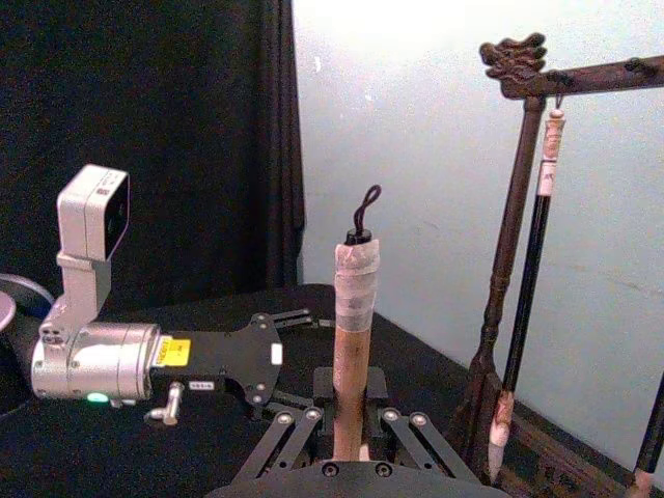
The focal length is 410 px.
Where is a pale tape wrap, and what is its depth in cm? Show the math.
Position in the image: (356, 261)
Edges: (335, 285), (377, 285)
Size in the image = 377 − 335 = 42 px
True size ≈ 1.3 cm
Distance from the camera = focal length × true size ÷ size in the image = 410 × 1.3 ÷ 42 = 12.7 cm
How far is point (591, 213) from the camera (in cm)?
39.7
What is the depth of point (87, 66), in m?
0.727
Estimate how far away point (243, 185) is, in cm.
91.5
